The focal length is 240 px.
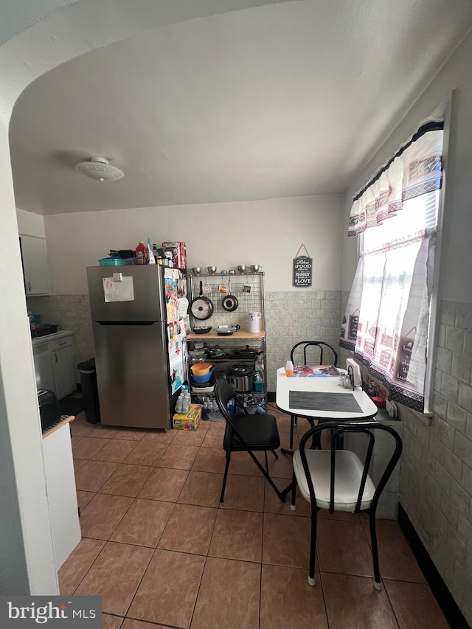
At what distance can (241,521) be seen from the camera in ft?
4.75

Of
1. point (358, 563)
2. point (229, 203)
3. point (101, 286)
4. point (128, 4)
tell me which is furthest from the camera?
point (229, 203)

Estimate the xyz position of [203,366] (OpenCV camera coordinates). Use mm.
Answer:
(-380, 606, 2738)

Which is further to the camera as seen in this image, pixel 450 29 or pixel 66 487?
pixel 66 487

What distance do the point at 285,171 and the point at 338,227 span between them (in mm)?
1011

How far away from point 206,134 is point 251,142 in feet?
1.07

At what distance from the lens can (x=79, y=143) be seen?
1.62 meters

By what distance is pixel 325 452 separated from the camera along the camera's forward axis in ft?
4.55

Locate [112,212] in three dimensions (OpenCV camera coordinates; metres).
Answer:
(-1.57, -1.29, 3.01)

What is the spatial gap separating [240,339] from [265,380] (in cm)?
54

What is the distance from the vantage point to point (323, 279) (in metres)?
2.81

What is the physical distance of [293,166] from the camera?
203 centimetres

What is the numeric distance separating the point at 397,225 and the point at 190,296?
2208 millimetres

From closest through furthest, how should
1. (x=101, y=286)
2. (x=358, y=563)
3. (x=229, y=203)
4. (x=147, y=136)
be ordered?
1. (x=358, y=563)
2. (x=147, y=136)
3. (x=101, y=286)
4. (x=229, y=203)

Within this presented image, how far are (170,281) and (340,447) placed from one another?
215cm

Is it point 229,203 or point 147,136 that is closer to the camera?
point 147,136

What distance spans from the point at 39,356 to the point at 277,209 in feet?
10.7

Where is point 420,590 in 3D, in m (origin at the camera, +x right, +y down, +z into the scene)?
(0.87, 1.29, 1.11)

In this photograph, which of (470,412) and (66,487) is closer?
(470,412)

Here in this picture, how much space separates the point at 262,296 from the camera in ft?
9.40

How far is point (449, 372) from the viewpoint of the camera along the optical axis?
1.06 m

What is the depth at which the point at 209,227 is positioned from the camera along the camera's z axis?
2887mm

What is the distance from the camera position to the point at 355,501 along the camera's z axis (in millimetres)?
1089
